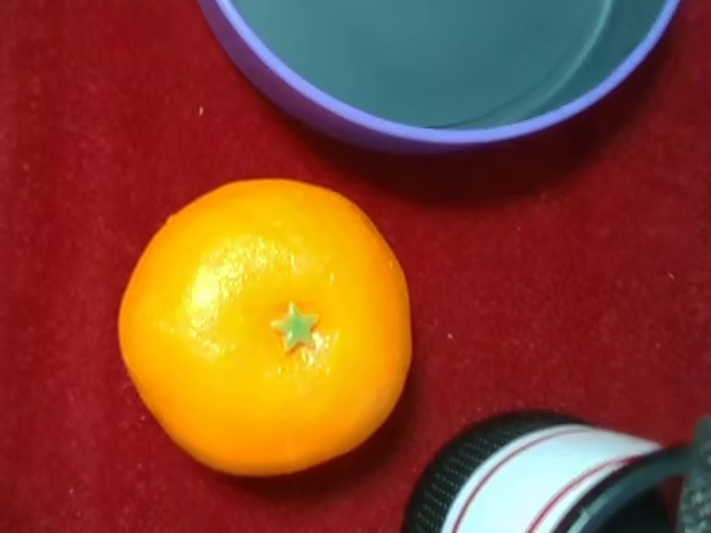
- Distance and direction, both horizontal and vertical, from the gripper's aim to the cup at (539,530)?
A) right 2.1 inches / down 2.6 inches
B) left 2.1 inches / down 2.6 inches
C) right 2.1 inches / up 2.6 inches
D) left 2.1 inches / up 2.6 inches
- A
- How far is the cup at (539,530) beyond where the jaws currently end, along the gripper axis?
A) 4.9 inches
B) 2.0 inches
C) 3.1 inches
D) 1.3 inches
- C
